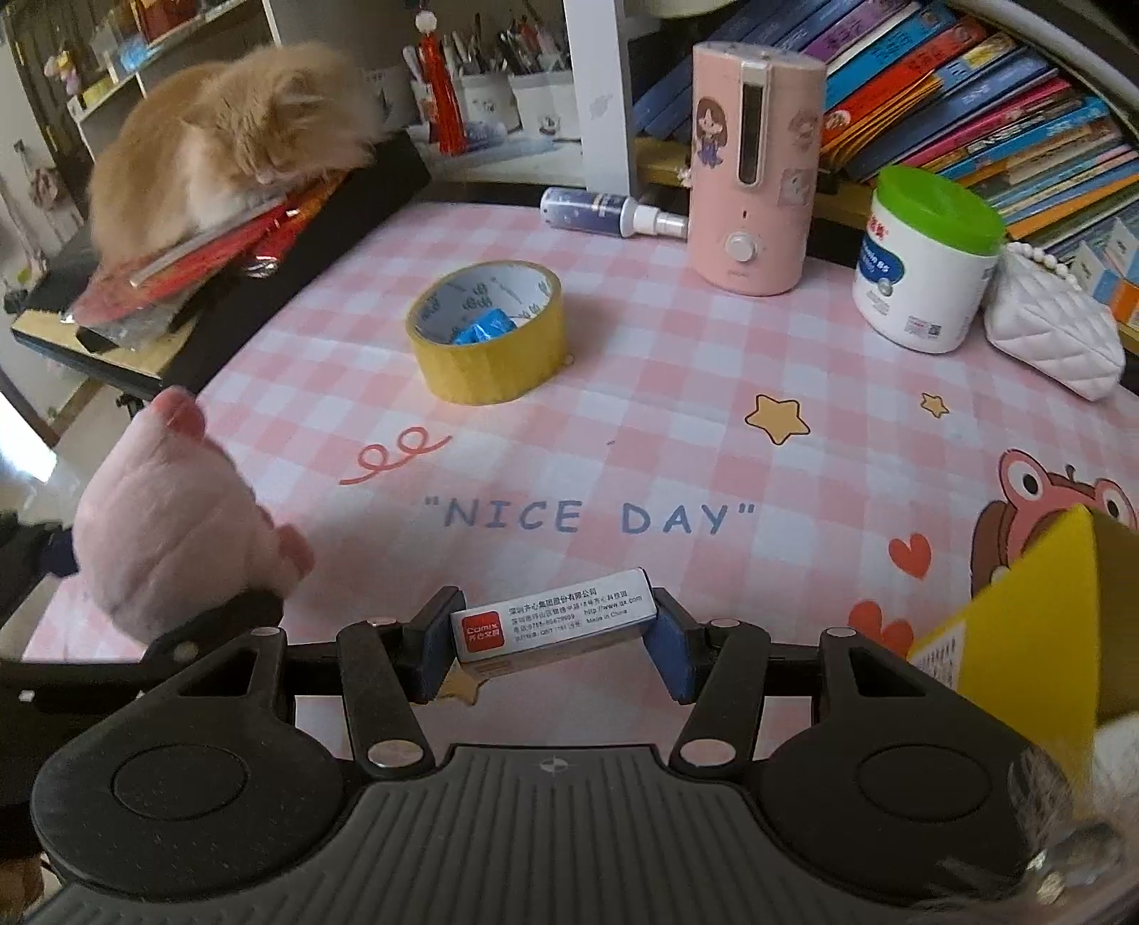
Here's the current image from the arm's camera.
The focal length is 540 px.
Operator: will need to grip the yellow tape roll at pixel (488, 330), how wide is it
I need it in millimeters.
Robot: 83 mm, roughly.
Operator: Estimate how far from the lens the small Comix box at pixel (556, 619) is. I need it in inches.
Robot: Estimated at 4.8 in.
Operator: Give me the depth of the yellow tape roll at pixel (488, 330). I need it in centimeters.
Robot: Somewhere near 27.0 cm.
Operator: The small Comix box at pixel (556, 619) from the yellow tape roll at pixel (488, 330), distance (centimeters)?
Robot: Just about 18.6 cm.
